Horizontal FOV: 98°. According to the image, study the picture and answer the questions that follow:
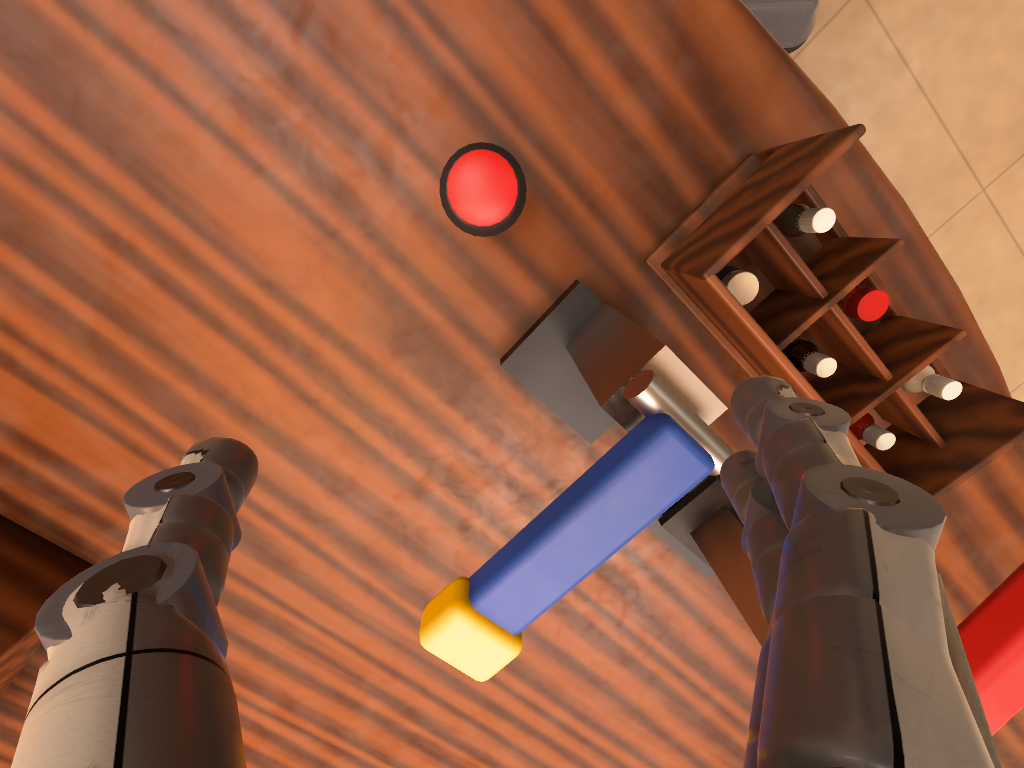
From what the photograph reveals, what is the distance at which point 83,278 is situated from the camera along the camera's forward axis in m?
0.42

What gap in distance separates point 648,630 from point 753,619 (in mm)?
243

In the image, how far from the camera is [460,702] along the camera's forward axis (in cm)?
62.6

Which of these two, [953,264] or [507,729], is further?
[953,264]

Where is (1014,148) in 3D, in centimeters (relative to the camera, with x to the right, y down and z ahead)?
(130.2, -61.0, 115.3)

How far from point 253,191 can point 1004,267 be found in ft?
6.05

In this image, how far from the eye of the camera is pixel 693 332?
1.498ft

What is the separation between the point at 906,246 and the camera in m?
0.44

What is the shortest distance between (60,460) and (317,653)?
37.1 cm

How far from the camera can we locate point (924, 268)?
0.44 metres

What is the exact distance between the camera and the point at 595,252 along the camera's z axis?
0.43 meters

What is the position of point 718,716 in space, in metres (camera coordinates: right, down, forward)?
(0.305, 0.491, 0.657)

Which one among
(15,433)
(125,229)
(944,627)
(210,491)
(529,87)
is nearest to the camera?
(944,627)

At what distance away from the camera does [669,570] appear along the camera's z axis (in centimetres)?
56.1

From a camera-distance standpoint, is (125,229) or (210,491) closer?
(210,491)

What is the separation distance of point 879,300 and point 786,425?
1.253 feet

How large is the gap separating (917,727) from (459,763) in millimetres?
840

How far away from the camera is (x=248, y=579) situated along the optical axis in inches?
21.26

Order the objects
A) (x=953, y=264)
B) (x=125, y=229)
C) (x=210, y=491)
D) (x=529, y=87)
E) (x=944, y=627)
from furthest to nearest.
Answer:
1. (x=953, y=264)
2. (x=125, y=229)
3. (x=529, y=87)
4. (x=210, y=491)
5. (x=944, y=627)

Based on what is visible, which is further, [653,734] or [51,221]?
[653,734]

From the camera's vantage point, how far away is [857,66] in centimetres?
107.7

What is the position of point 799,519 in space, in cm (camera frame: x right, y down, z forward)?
(4.6, 2.2, 7.2)

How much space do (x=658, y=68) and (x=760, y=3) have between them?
0.69 m
